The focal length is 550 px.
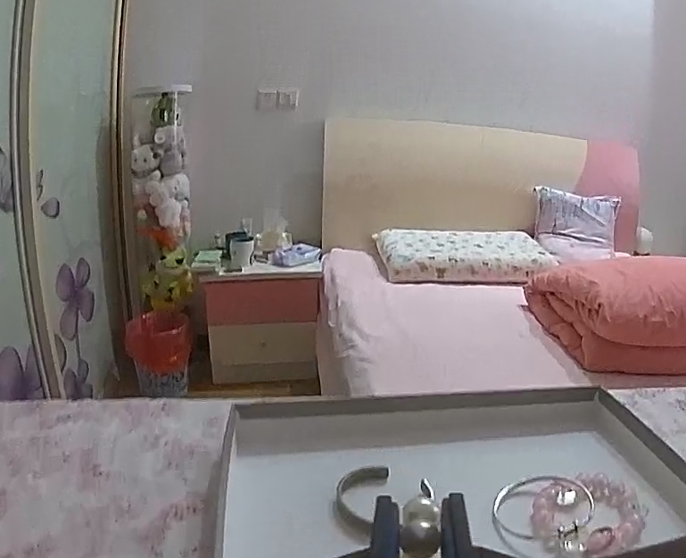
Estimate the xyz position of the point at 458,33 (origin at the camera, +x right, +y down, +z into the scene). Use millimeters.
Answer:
(463, -1102, 2220)

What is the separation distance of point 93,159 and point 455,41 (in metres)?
1.557

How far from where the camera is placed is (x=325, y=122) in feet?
7.451

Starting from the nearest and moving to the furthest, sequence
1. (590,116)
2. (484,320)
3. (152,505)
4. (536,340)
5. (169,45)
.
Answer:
(152,505) → (536,340) → (484,320) → (169,45) → (590,116)

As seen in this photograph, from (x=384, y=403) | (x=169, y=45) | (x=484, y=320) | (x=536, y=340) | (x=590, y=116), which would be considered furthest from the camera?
(x=590, y=116)

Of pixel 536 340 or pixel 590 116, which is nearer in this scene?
pixel 536 340

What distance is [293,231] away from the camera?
237.4cm

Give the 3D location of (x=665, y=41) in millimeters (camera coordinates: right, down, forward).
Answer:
(1554, -1300, 2269)

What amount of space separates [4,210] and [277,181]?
122.1 cm

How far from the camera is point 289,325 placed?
2.095 meters

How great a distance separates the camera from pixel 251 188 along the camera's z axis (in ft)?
7.596

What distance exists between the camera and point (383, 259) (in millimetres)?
2108

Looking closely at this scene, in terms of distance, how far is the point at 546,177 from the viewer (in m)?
2.334

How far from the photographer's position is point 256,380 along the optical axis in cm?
214.0

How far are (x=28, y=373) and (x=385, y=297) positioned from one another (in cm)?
115.2

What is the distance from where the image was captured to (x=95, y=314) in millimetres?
1973

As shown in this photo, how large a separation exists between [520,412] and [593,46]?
2.429m

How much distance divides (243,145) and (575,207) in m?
1.454

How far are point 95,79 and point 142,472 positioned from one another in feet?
6.418

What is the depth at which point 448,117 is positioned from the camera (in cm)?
231.2

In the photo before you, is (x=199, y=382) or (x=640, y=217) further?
(x=640, y=217)

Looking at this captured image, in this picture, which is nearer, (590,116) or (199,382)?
(199,382)

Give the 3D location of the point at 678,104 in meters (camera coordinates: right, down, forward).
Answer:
(1.664, -0.989, 2.358)
